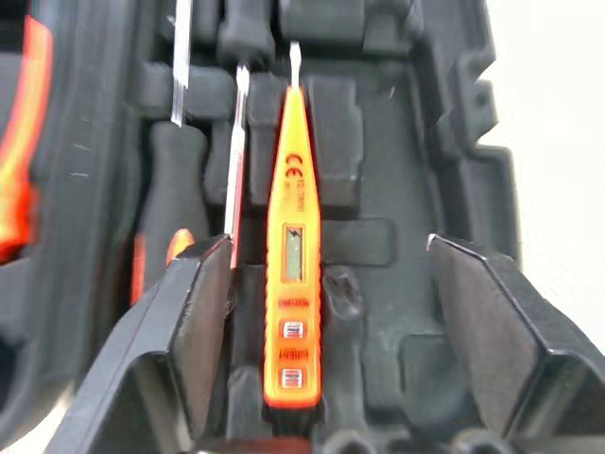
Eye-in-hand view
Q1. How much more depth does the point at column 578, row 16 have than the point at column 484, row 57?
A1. approx. 4.7 cm

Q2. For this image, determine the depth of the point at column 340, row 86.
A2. approx. 14.4 cm

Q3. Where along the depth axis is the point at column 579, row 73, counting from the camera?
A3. approx. 18.6 cm

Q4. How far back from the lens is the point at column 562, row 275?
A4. approx. 15.9 cm

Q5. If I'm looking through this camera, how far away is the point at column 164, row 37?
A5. approx. 14.9 cm

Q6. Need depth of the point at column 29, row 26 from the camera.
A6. approx. 14.3 cm

